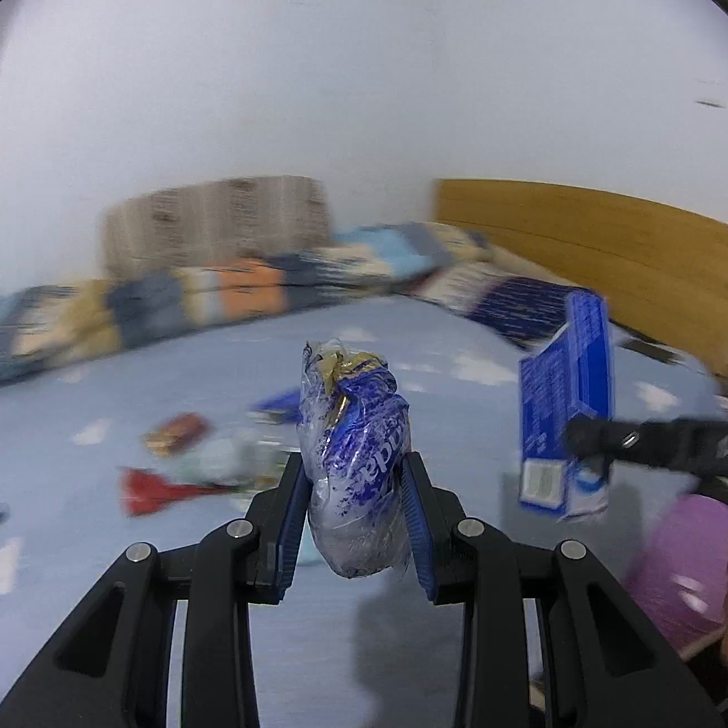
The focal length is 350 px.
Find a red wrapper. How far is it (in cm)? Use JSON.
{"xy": [155, 490], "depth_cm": 34.8}
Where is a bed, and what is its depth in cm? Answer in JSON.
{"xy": [413, 644], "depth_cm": 21.7}
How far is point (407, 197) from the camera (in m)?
1.382
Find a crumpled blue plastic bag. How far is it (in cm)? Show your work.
Location: (357, 448)
Edges: (302, 462), (402, 455)
Apparent size = sqrt((402 - 302)^2 + (462 - 455)^2) = 100 px
True size: about 3.2 cm
Depth = focal length * true size / apparent size = 350 * 3.2 / 100 = 11.2 cm
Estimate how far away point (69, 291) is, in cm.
83.7
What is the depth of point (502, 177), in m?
1.103
